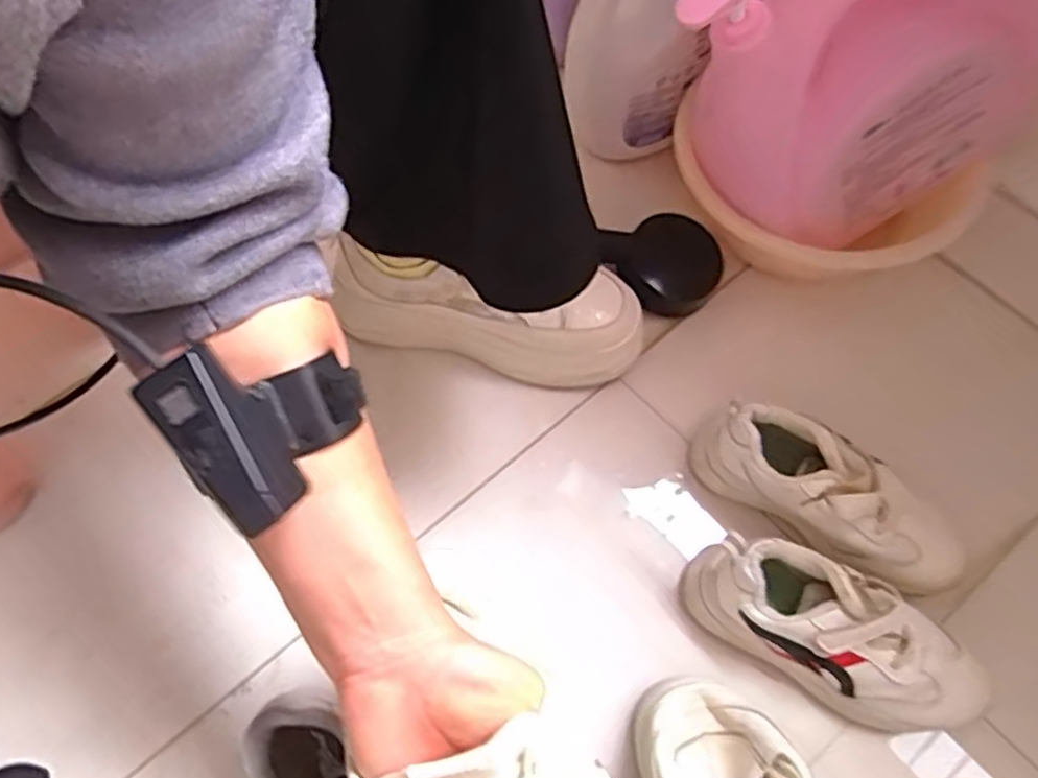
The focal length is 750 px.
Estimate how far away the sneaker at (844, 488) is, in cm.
52.3
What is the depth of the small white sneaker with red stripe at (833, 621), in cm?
49.1
